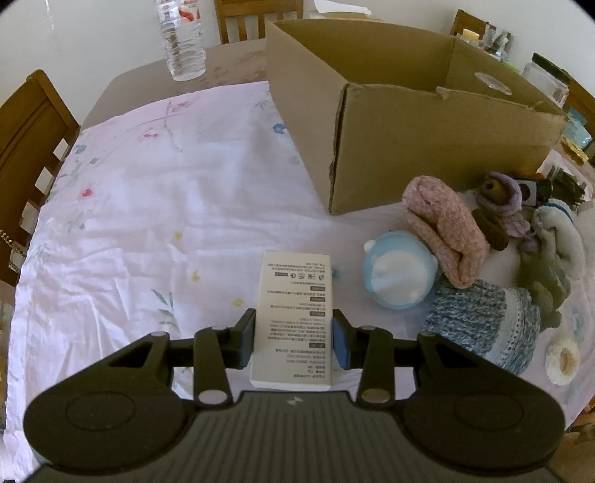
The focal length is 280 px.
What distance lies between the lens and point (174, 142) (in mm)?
259

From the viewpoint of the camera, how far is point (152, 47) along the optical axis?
33.91 inches

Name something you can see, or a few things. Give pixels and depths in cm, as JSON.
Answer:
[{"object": "flowery white cloth", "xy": [149, 208], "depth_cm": 21.2}, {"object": "big brown cardboard box", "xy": [428, 149], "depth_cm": 16.5}]

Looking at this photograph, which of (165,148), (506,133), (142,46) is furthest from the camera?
(142,46)

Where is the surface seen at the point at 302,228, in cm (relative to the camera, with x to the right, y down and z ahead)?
(0.6, -1.6, 20.2)

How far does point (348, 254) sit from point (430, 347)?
0.378 ft

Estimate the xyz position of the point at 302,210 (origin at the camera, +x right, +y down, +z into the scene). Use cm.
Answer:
(0.7, -3.1, 21.1)

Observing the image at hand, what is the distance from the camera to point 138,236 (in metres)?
0.20

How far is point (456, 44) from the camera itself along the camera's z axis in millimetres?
274

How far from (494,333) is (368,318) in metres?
0.08

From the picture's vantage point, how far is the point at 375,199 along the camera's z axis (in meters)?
0.20

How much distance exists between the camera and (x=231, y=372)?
14.5 centimetres

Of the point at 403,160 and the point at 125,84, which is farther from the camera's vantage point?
the point at 125,84

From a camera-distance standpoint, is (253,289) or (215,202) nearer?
(253,289)

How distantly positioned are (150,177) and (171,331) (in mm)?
154

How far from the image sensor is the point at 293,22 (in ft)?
0.77

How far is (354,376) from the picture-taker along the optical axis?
5.75 inches

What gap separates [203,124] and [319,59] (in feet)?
0.59
